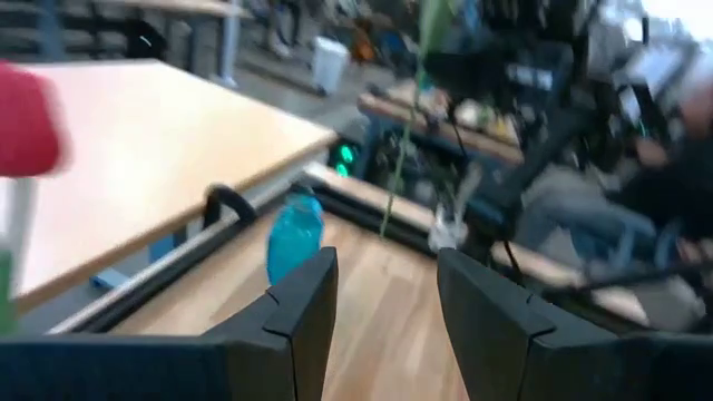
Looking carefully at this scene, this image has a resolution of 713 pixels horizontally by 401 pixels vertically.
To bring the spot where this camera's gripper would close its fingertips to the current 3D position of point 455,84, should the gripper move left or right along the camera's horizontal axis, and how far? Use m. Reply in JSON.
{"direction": "right", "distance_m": 0.085}

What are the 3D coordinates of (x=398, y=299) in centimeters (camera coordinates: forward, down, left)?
(54.6, 14.4, -6.0)

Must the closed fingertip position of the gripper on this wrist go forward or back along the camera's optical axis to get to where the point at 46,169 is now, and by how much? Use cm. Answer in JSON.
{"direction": "forward", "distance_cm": 3.6}

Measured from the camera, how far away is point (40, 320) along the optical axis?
0.37 metres

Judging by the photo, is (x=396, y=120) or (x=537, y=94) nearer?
(x=537, y=94)

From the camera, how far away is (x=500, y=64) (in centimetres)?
34.0

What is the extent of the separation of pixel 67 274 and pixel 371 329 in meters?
0.38

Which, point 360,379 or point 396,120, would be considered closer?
point 360,379

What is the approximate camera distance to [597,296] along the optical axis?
669mm

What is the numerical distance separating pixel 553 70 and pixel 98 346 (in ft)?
1.26

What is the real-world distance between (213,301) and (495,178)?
47.6cm

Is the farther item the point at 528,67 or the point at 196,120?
the point at 196,120

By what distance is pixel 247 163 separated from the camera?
0.79 m

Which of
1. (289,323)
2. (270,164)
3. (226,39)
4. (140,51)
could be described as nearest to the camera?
(289,323)

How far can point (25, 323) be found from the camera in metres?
0.37

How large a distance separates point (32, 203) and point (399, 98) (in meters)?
1.56

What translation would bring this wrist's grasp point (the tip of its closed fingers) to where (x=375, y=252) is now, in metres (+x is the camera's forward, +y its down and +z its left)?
(0.523, 0.066, -0.020)

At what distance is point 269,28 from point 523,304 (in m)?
5.72

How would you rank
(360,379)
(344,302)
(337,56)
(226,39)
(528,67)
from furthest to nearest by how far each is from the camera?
(337,56) > (226,39) > (344,302) > (360,379) > (528,67)

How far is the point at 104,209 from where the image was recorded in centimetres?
53.7

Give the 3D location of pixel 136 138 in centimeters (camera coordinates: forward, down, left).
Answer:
(74.8, -13.5, 46.4)

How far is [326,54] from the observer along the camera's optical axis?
4479 mm

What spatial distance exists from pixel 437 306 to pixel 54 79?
1.05 m

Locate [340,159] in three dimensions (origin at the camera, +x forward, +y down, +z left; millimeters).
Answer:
(2250, -272, 115)

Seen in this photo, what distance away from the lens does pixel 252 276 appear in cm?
50.4

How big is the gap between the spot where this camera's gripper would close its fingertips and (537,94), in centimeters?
30.5

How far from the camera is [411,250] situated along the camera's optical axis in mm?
668
